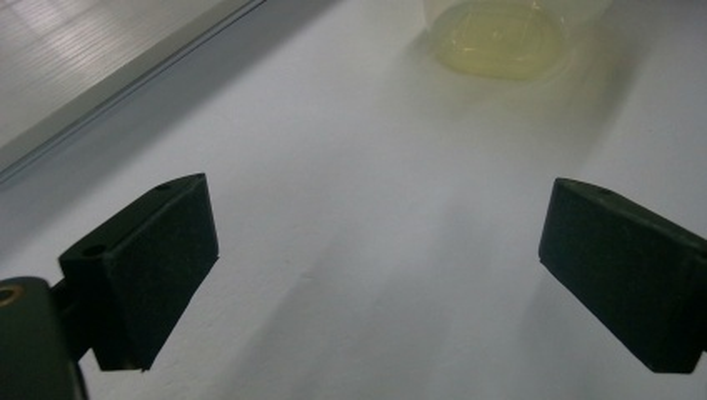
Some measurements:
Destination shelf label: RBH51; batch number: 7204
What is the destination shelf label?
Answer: The destination shelf label is RBH51.
What's the camera depth reading for the spot near (502,37) in centimeters? A rough figure will do. Spell it out.
Answer: Twenty centimetres
Which is nearest the camera out of the surface at (377,250) and the surface at (442,147)?
Answer: The surface at (377,250)
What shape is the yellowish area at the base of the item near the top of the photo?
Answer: It is a rounded, roughly oval shape.
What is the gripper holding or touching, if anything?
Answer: The gripper isn't holding anything.
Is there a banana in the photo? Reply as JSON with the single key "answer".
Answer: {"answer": "no"}
Along the viewing direction, how far away is the surface at (456,352) in centimeters? A rough figure will do. Spell it out.
Answer: Twelve centimetres
